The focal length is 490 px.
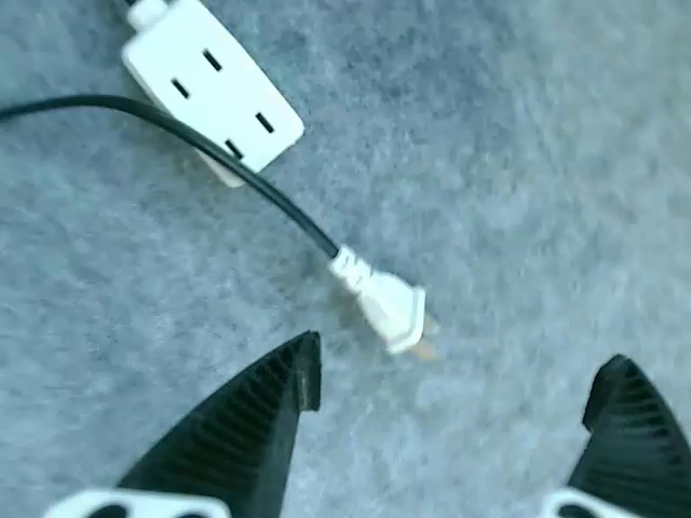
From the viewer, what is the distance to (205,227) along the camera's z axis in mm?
162

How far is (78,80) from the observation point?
0.489 ft

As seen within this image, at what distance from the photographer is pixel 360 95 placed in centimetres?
15.9

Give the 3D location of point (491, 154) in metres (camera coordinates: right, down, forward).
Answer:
(0.047, -0.036, 0.168)

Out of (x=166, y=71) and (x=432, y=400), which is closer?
(x=166, y=71)

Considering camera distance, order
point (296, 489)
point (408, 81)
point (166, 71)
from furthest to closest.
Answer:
point (296, 489)
point (408, 81)
point (166, 71)

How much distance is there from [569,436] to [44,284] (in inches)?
8.02

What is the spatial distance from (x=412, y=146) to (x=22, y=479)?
0.601 ft

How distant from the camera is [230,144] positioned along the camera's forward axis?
0.467 ft

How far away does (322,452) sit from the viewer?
18.5cm

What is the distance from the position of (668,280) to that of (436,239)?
9.5cm

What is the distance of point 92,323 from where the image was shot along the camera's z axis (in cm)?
16.4

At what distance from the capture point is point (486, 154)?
0.551 ft

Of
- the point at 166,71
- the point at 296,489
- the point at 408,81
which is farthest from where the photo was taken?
the point at 296,489

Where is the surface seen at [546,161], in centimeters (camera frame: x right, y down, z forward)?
(6.7, -3.4, 17.1)

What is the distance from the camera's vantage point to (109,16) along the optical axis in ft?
0.481

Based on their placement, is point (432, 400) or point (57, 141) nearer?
point (57, 141)

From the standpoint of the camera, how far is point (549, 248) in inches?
7.02

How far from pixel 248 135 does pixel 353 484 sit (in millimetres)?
136

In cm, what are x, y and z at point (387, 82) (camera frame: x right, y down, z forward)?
(1.0, -5.8, 15.9)

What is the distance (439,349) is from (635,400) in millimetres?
86

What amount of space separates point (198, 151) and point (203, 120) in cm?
1.9
